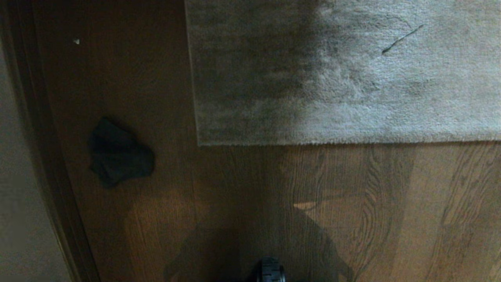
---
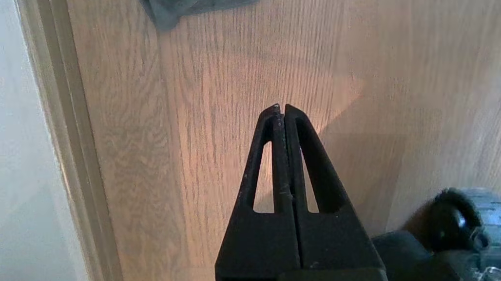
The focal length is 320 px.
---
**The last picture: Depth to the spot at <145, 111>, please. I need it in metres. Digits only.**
0.487

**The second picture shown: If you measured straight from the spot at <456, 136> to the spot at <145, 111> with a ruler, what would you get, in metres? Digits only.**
0.490

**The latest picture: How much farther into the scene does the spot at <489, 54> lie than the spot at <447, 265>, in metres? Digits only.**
0.077

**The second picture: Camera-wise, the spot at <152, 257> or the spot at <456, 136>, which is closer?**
spot at <456, 136>

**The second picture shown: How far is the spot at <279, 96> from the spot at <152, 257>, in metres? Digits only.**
0.394

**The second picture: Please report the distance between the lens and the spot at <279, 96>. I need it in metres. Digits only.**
0.478

